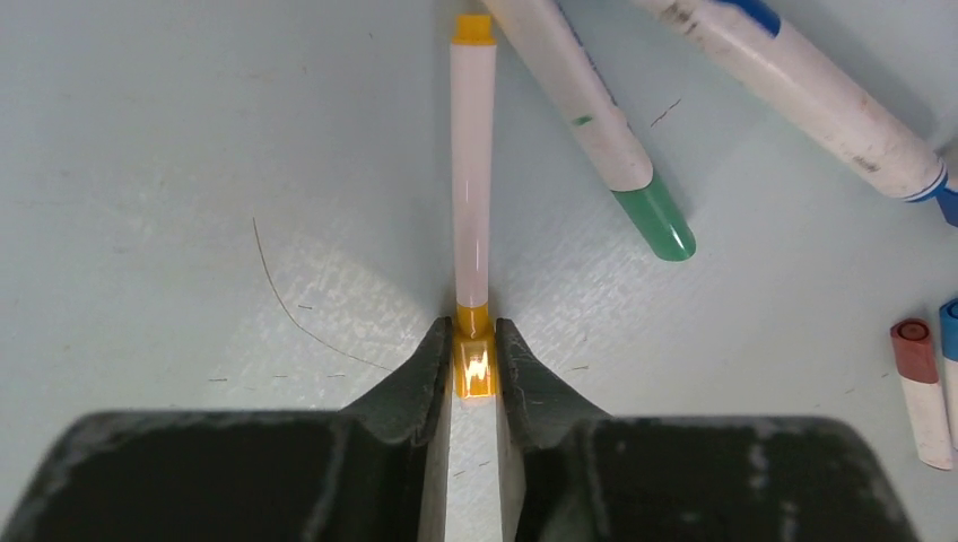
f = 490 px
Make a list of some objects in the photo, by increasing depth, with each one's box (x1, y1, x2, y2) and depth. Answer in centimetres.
1. green and white marker: [484, 0, 696, 261]; 10.3 cm
2. blue and white marker: [630, 0, 948, 202]; 10.5 cm
3. brown and white marker: [890, 318, 952, 470]; 18.8 cm

